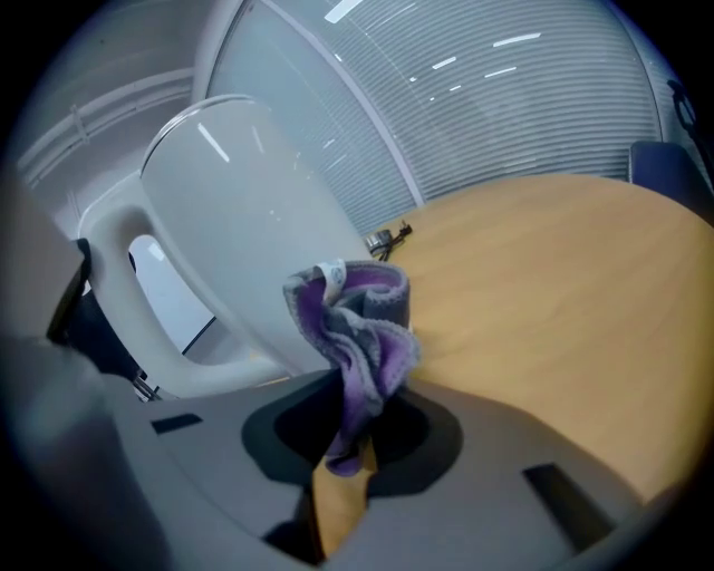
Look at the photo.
Q: Answer this for the image: the spot at [480, 297] closer to the camera than the spot at [443, 205]?
A: yes
Q: How far back from the lens is the spot at [344, 132]? Round it.
A: 60 centimetres
Q: Roughly how far is the spot at [344, 132] from the spot at [213, 331] in the actual scene? Round it.
A: 156 centimetres
Q: How long would a straight line from the spot at [443, 205] to the spot at [480, 297] be? Round it.
A: 45 centimetres
Q: Work out which of the spot at [468, 220] and the spot at [499, 335] is closer to the camera.
A: the spot at [499, 335]
Q: The spot at [213, 331] and the spot at [499, 337]: which is further from the camera?
A: the spot at [213, 331]
